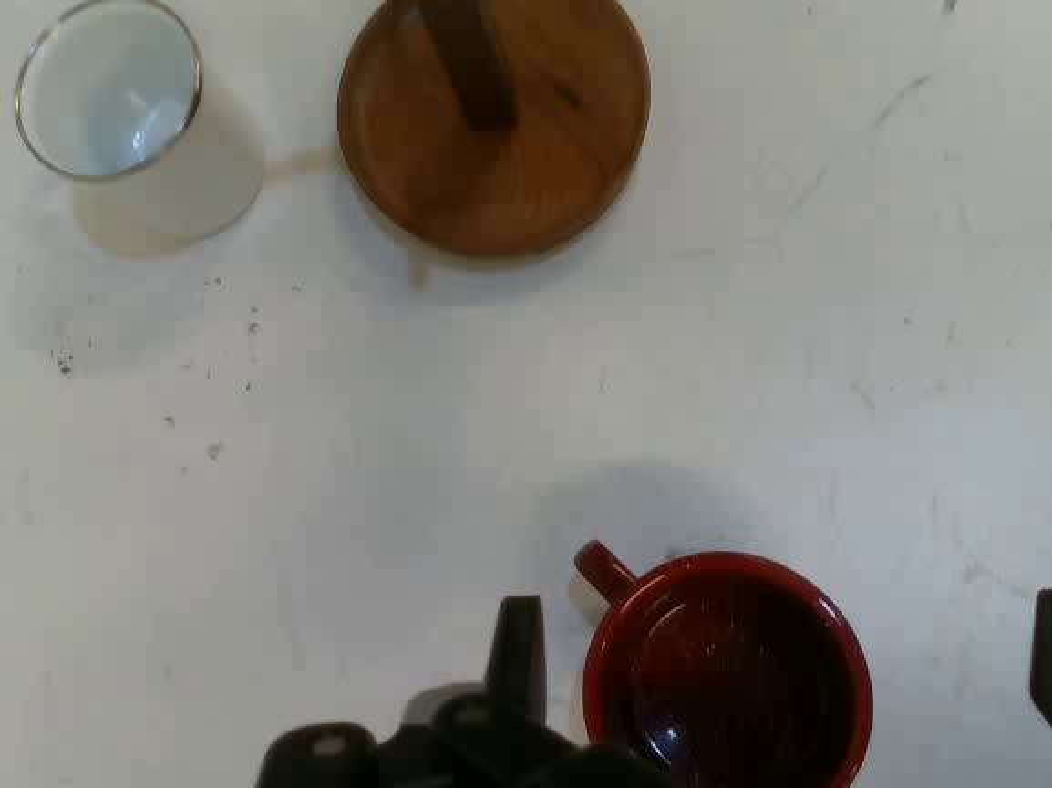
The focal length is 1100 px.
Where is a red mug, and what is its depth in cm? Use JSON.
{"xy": [728, 675], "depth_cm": 45.5}
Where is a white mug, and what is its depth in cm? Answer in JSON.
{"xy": [128, 119], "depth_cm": 53.9}
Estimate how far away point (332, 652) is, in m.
0.496
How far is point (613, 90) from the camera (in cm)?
52.1
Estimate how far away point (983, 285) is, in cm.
48.8
